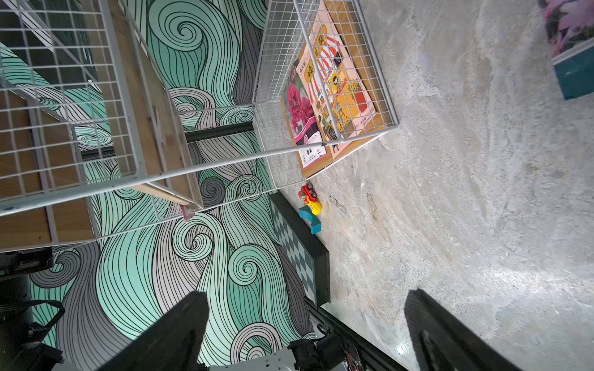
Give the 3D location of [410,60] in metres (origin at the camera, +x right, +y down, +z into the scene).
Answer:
(0.105, -0.111, 0.202)

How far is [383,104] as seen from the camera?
0.235 meters

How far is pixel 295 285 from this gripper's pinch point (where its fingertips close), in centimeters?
82.6

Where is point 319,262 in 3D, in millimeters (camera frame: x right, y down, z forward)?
(42, 180, 503)

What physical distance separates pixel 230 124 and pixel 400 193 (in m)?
0.807

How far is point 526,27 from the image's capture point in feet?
0.429

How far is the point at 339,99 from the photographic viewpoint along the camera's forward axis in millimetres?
292

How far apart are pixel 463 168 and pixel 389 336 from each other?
31.5 centimetres

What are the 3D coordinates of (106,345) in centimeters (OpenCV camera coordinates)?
(-60.4, 46.7, 64.1)

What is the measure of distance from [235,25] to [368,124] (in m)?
0.455

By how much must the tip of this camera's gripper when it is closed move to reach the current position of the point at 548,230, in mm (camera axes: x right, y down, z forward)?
(173, -19, 51)

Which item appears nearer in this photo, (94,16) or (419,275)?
(94,16)

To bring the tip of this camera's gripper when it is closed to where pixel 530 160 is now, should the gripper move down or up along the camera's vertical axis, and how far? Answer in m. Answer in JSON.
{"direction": "up", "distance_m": 0.065}

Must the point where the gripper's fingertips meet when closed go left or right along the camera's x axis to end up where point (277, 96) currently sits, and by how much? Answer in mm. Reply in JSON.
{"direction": "left", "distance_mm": 60}

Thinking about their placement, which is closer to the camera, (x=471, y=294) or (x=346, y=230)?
(x=471, y=294)

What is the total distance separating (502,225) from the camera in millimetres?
171

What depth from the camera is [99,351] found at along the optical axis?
634 millimetres

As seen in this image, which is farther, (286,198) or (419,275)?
(286,198)

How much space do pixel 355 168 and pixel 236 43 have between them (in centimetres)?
47.4

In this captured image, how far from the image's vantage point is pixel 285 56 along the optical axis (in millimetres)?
416

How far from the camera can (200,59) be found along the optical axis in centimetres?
56.0

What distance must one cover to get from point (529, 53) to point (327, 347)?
2.052 ft

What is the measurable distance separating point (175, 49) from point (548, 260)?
70.7 centimetres

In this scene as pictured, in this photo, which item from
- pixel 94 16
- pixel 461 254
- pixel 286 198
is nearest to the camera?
pixel 94 16

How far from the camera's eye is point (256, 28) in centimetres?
52.8

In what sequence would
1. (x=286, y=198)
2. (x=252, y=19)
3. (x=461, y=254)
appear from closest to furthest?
1. (x=461, y=254)
2. (x=252, y=19)
3. (x=286, y=198)

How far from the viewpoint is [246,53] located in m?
0.590
